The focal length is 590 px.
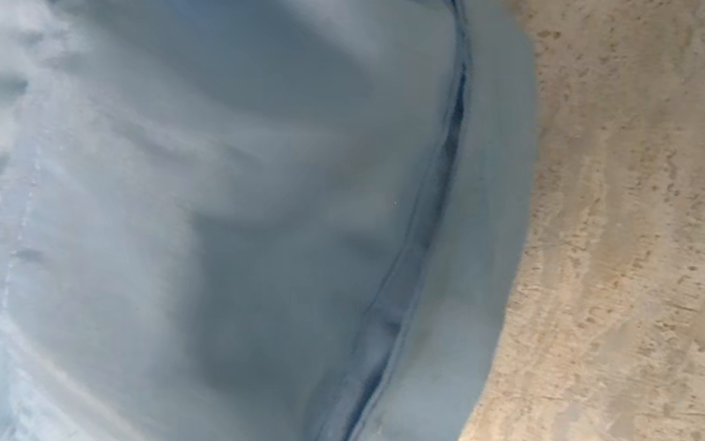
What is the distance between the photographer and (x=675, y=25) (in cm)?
17.7

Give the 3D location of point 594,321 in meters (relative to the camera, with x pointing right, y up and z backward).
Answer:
(0.064, -0.025, -0.187)

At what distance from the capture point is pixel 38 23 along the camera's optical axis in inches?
4.01

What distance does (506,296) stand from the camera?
15.4 centimetres

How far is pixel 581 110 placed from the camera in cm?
18.2

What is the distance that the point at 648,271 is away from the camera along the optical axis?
184 mm

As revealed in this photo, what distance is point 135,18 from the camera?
10.7 centimetres

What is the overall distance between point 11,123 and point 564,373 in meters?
0.159

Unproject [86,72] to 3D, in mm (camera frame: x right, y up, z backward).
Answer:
(-49, 25, -101)

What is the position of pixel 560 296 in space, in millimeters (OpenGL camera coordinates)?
(56, -19, -187)

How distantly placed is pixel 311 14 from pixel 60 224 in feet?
0.213

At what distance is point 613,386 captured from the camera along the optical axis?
0.188 meters

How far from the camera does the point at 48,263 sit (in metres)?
0.100

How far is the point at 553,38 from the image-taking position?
0.592 feet

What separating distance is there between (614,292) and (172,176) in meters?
0.132
